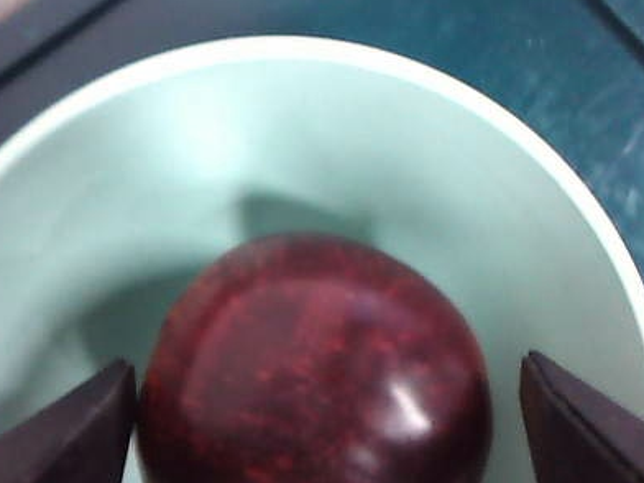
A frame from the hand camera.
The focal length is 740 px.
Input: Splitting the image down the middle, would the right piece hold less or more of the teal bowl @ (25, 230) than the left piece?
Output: less
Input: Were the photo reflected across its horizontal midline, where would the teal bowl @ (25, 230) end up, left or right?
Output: left
